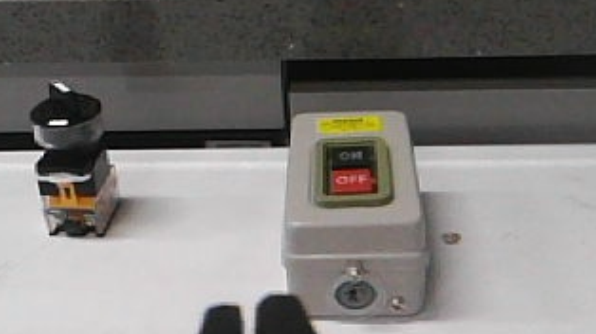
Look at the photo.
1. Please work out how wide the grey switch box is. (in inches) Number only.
2.2
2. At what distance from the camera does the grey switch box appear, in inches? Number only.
14.9
